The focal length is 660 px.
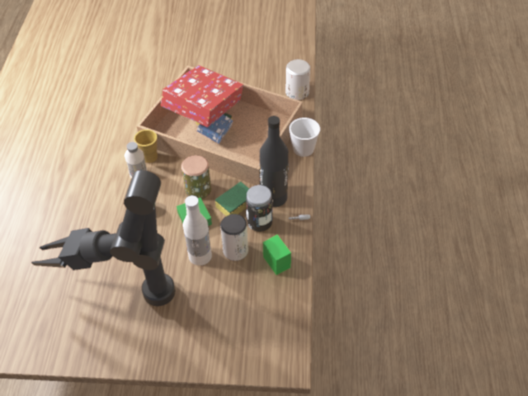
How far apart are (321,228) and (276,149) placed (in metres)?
1.152

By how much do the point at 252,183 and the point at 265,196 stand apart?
0.192m

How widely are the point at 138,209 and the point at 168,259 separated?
0.413m

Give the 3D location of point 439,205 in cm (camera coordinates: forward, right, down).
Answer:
(284.5, 75.5, 3.4)

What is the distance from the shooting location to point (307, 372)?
1528 mm

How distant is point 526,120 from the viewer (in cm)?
316.2

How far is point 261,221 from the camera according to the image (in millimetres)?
1740

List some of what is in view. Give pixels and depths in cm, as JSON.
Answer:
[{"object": "cup", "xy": [305, 132], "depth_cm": 196.3}]

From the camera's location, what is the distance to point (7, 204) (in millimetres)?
1854

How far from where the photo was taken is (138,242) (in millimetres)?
1436

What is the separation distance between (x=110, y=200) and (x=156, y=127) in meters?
0.300

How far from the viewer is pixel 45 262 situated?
5.091 feet

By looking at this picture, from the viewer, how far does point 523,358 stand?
239.8 cm

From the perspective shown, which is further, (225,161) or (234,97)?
(234,97)

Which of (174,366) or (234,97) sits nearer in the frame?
(174,366)

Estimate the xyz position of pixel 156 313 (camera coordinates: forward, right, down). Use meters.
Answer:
(1.629, -0.266, 0.286)

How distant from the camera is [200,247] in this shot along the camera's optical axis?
5.426 feet

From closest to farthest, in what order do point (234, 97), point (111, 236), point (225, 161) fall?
point (111, 236), point (225, 161), point (234, 97)
